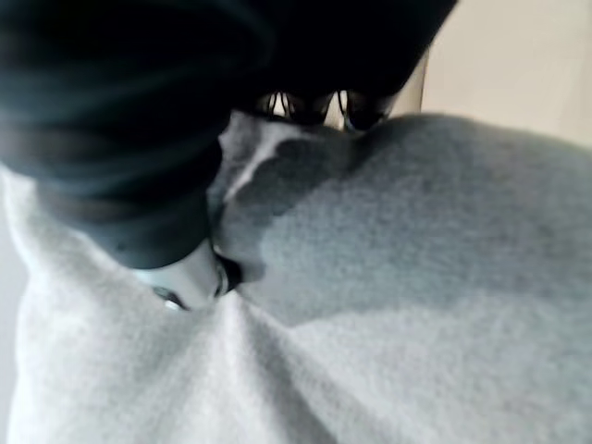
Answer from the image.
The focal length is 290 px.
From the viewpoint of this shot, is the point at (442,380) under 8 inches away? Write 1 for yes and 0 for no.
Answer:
1
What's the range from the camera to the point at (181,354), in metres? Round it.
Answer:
0.11 metres
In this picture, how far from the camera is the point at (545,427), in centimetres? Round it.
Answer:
8 centimetres
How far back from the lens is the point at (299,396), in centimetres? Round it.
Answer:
10 centimetres
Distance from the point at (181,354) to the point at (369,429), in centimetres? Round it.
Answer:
7 centimetres
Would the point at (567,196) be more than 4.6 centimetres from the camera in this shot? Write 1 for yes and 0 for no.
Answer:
1
